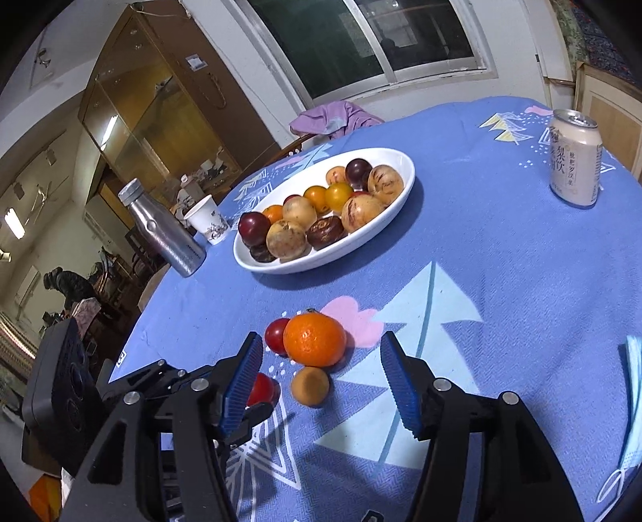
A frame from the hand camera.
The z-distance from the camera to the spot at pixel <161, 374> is 15.9 centimeters.
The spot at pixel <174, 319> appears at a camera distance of 34.7 centimeters.
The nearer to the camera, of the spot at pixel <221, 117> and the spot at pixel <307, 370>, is the spot at pixel <307, 370>.
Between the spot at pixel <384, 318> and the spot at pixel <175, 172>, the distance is 181.9 centimeters.
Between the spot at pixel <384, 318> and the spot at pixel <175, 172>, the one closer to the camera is the spot at pixel <384, 318>.
